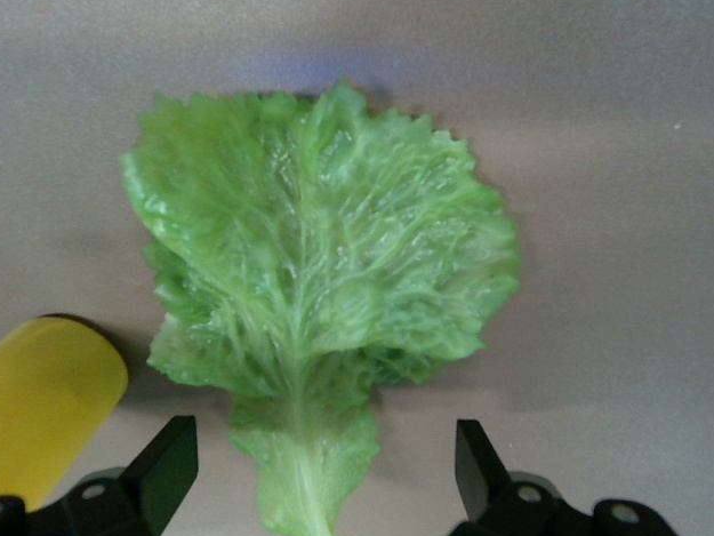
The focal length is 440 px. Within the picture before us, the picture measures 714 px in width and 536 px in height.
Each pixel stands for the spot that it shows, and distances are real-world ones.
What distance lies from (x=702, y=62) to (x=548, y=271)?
0.065 meters

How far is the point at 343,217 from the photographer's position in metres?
0.127

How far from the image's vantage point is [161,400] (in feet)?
0.620

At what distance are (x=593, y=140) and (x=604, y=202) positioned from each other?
0.019 meters

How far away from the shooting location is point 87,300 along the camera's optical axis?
16.5 cm

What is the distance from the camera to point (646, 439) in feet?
0.563

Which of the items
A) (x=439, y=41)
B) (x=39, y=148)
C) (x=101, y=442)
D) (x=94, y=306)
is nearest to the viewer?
(x=439, y=41)

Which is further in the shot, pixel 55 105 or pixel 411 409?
pixel 411 409

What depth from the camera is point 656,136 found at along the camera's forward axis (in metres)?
0.116

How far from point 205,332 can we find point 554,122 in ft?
0.422

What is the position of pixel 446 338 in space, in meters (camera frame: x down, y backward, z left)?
(0.022, -0.138, -0.028)

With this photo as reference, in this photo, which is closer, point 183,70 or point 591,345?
point 183,70

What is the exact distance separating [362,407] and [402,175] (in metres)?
0.089

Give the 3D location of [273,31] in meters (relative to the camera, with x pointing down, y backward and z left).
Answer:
(-0.061, -0.113, 0.021)

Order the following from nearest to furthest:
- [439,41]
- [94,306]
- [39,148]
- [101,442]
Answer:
[439,41]
[39,148]
[94,306]
[101,442]

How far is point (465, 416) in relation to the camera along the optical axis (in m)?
0.175

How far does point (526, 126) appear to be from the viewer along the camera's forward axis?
4.66 inches

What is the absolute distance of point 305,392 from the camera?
0.478 ft

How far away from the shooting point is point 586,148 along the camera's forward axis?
0.119 m

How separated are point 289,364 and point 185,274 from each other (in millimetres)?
48

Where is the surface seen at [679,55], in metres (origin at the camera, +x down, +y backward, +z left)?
(-0.052, -0.107, -0.079)
